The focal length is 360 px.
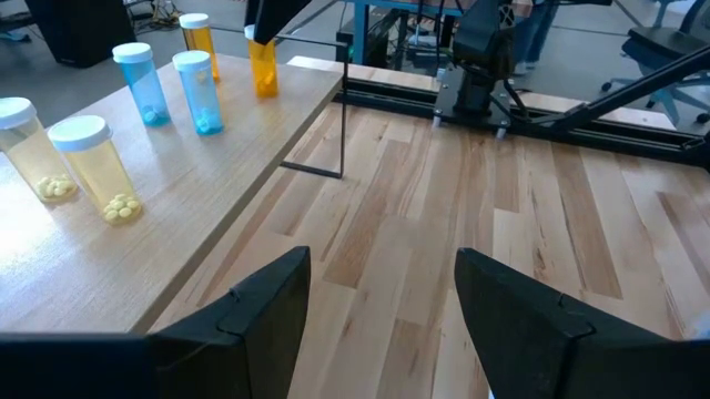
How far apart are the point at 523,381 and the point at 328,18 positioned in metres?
3.956

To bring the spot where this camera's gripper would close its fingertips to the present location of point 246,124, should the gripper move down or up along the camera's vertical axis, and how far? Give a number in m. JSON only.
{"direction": "up", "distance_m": 0.087}

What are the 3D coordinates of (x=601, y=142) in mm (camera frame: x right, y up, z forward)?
(388, 96, 565)

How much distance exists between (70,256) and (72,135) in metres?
0.068

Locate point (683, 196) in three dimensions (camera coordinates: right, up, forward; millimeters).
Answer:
(450, 8, 490)

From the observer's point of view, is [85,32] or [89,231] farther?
[85,32]

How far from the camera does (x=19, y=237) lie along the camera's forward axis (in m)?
0.207

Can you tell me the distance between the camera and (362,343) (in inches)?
12.58

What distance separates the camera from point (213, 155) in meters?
0.276

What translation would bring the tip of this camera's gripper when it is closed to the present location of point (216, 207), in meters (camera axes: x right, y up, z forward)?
(-0.101, 0.016, 0.123)

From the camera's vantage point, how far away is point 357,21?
1541 mm

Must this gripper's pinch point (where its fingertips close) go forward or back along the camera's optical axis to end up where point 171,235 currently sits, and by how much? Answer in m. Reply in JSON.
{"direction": "forward", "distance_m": 0.104}

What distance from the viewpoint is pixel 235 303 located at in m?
0.069

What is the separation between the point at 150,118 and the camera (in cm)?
30.3

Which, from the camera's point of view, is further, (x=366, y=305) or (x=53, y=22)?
(x=53, y=22)

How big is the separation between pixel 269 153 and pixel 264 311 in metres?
0.230

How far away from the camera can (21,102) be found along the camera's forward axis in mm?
205

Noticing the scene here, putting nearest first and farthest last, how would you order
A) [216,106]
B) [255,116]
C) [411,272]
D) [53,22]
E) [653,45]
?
[216,106], [255,116], [411,272], [653,45], [53,22]

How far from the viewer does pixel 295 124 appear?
0.316 meters

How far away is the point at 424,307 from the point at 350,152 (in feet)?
0.899

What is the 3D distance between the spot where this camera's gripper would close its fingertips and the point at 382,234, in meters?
0.312

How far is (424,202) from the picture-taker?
0.465 m

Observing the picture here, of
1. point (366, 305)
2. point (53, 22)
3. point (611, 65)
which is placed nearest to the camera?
point (366, 305)

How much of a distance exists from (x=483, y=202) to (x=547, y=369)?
1.397 ft

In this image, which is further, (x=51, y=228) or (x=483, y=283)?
(x=51, y=228)

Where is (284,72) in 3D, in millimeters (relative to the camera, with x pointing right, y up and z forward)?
(-81, 144, 398)

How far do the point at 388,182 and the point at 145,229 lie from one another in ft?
1.077
